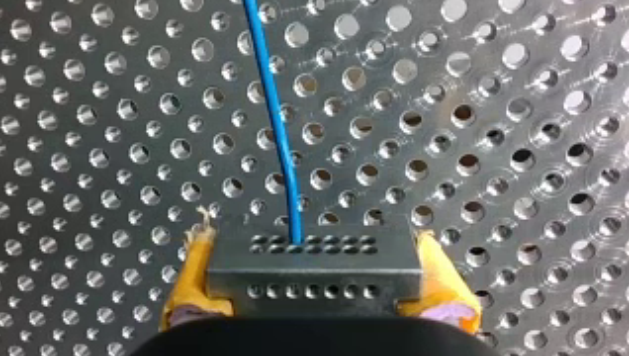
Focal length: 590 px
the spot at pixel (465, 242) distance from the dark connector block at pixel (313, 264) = 0.148m
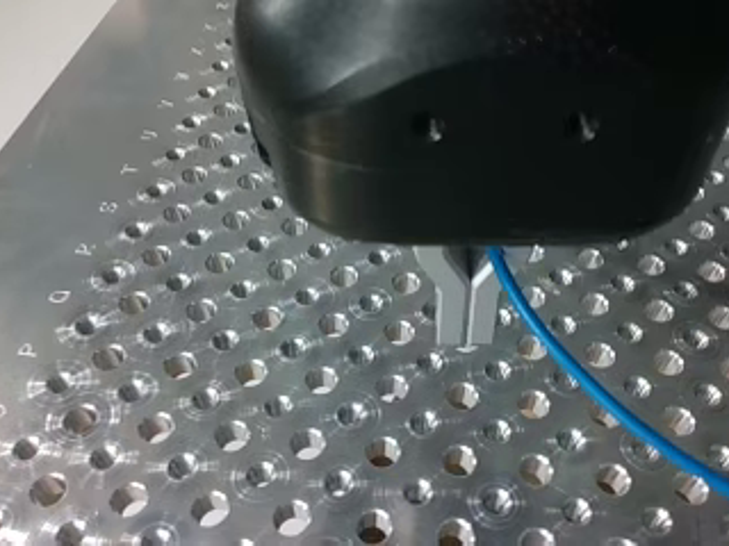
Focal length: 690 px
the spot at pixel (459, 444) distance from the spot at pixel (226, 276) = 0.091m
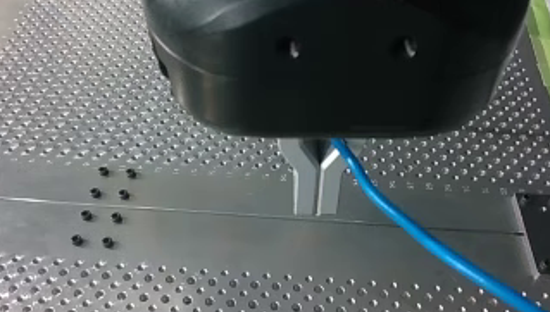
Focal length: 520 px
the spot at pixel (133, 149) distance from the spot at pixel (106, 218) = 0.098m
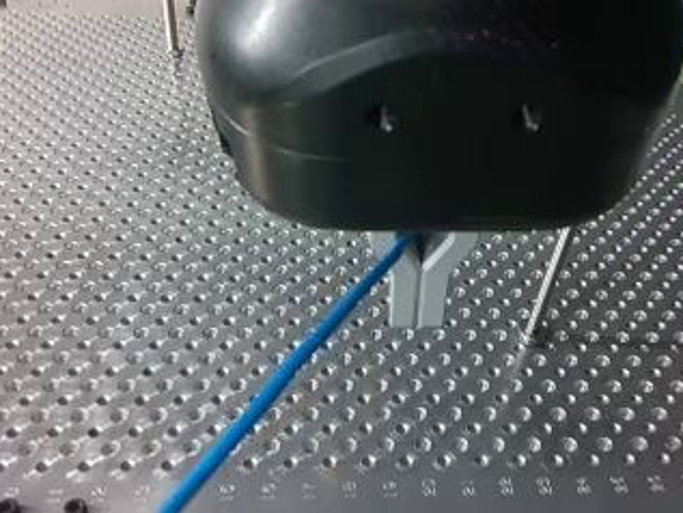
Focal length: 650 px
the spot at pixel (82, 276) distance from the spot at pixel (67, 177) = 0.121m
